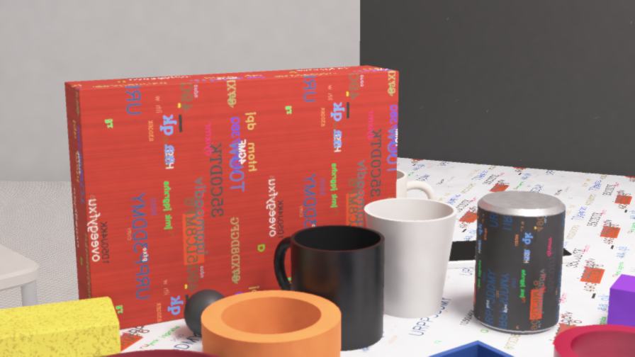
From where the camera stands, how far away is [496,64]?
1.39 m

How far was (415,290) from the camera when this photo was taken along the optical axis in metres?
0.78

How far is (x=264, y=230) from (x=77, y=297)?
212.7 cm

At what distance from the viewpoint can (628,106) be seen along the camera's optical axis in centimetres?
132.4

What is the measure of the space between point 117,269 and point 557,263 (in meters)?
0.37

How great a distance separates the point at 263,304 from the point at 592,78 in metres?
0.81

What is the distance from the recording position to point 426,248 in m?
0.77

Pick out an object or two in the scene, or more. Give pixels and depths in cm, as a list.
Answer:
- mug (339, 276): 70.9 cm
- box (219, 177): 78.0 cm
- cup (413, 253): 76.9 cm
- can (519, 261): 73.7 cm

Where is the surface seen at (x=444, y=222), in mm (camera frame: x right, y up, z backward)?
(109, -38, -769)

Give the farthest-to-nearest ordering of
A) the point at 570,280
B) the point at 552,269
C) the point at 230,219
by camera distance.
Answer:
1. the point at 570,280
2. the point at 230,219
3. the point at 552,269

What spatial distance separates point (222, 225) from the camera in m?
0.79

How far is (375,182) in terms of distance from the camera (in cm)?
85.3

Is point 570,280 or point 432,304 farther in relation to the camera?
point 570,280

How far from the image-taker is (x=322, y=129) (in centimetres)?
81.6

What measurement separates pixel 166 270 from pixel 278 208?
11.5cm

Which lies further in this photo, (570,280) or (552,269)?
(570,280)

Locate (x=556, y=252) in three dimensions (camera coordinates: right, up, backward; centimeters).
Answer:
(20.0, -6.2, -74.5)

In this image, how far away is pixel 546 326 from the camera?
755mm
